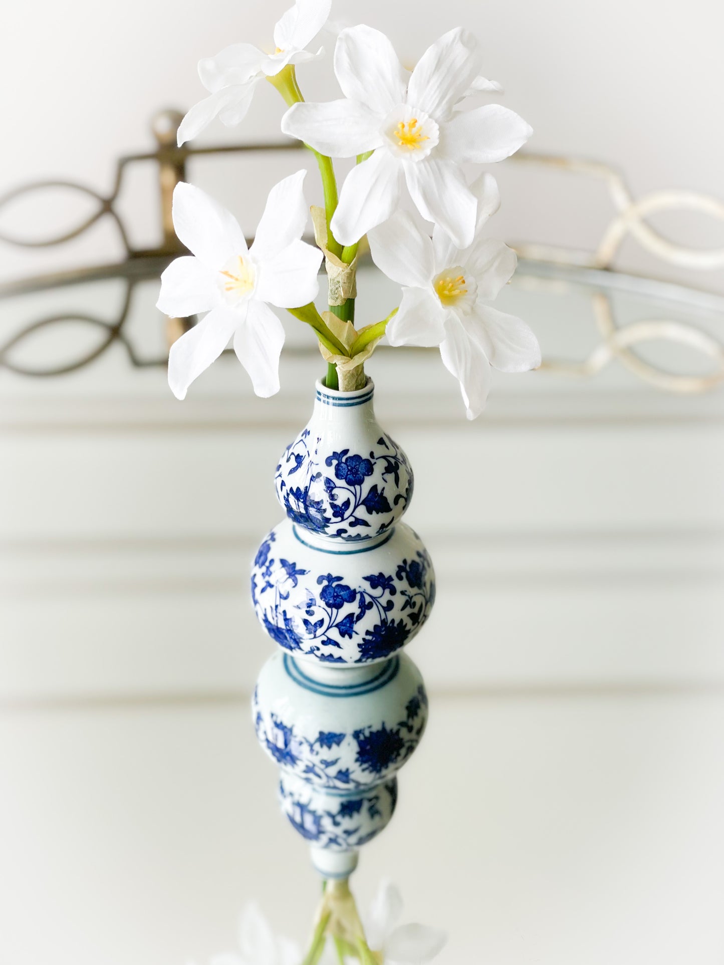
In this picture, how far from the camera is the white narcissus flower at (406, 131)? (Unit: inches) Format: JSON Answer: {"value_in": 16.6}
Which one's further back, the spot at pixel (221, 677) or the dried paper wrapper on stem at (335, 263)? Format: JSON Answer: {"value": "spot at pixel (221, 677)"}
What's the distance from my viewpoint to the spot at pixel (506, 139)? (Unit: inches) Format: JSON Answer: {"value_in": 16.8}
closer one? the spot at pixel (622, 596) / the spot at pixel (234, 829)
Format: JSON Answer: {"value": "spot at pixel (234, 829)"}
how far away is the dried paper wrapper on stem at (335, 263) from the white narcissus flower at (406, 131)
(Unit: inches) Format: JSON Answer: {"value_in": 1.8}
Measure how far the spot at pixel (506, 139) and the spot at pixel (234, 829) are from each other. (Unit: inches) Format: JSON Answer: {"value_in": 10.2}
